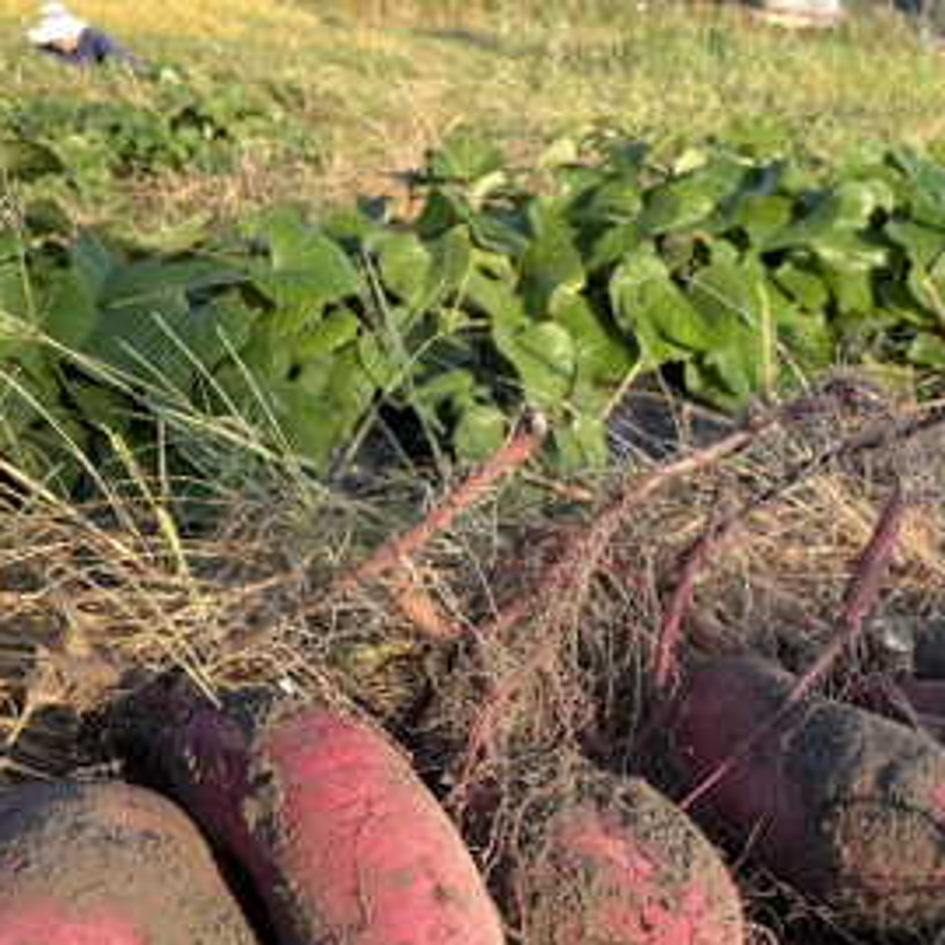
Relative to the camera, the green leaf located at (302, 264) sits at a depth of 1523 mm.
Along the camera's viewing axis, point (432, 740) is 1079 mm out.
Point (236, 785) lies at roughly 992 mm from the camera.
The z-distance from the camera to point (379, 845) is 976 mm.
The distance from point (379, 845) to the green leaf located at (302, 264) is 662 mm.
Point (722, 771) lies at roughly 1085 mm from the camera.
